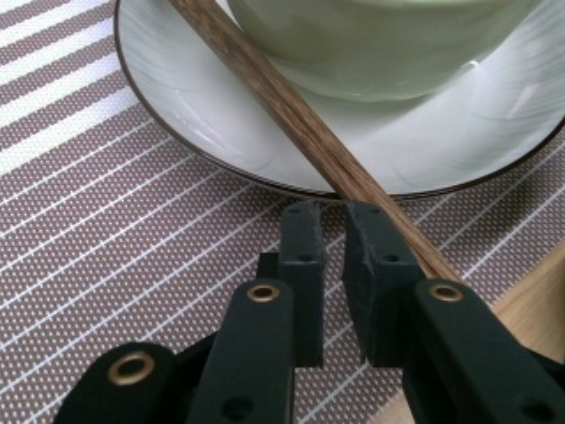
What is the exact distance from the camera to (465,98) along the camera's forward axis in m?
0.156

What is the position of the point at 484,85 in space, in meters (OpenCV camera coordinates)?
(0.085, -0.053, 0.157)

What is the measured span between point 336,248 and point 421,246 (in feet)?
0.115

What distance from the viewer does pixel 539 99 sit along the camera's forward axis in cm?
13.8

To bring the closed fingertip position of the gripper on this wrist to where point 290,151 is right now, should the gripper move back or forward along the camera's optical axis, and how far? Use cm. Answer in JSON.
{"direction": "forward", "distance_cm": 4.0}

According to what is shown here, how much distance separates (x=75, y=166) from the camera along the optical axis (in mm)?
155

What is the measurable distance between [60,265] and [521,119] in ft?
0.575

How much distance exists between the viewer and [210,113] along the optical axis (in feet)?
0.494

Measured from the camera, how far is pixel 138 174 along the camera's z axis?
15.3 cm

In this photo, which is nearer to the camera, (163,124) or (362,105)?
(163,124)

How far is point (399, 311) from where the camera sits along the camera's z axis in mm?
75

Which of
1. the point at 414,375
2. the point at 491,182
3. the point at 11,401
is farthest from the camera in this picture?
the point at 491,182

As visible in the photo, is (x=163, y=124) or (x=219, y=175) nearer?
(x=163, y=124)

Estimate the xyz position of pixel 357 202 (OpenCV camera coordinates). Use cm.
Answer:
(2.0, -0.3, 9.9)

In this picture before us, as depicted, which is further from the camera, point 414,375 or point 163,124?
point 163,124

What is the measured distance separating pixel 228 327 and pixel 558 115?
0.130 metres

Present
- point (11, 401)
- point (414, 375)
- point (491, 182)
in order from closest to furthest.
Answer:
point (414, 375) < point (11, 401) < point (491, 182)

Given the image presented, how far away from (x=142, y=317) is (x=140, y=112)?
8.7cm

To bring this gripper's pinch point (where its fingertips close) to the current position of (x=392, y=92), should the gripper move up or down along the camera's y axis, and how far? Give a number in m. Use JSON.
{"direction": "up", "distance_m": 0.049}

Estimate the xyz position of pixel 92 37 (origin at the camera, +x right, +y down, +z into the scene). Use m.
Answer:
(-0.090, -0.083, 0.185)

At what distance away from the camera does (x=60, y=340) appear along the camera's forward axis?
0.127 metres

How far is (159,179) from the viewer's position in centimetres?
15.2

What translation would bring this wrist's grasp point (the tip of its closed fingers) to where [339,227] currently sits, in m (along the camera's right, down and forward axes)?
(0.007, -0.003, 0.021)

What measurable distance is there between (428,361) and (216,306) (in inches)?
3.20

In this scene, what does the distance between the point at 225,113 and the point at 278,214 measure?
0.047m

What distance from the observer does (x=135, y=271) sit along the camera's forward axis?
0.448 feet

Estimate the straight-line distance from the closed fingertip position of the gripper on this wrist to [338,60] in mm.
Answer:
53
